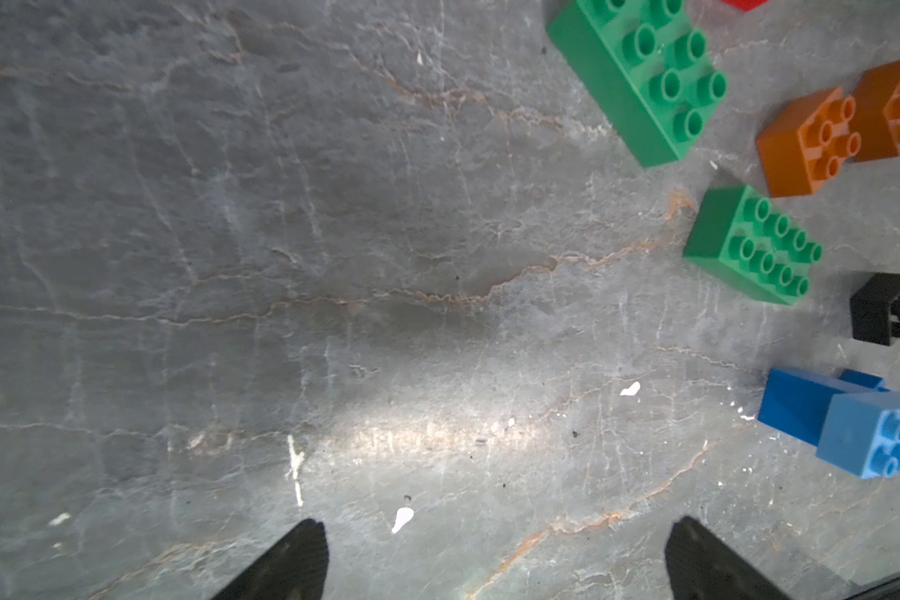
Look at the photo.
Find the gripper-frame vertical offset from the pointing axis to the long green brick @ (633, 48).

up 0.110 m

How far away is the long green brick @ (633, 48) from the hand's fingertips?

about 0.141 m

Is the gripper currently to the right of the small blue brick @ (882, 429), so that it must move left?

nope

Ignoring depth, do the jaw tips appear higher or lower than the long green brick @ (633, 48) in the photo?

lower

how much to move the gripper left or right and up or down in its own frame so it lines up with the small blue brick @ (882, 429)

right 0.175 m, then down 0.023 m

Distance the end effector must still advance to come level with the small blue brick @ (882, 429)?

about 0.064 m

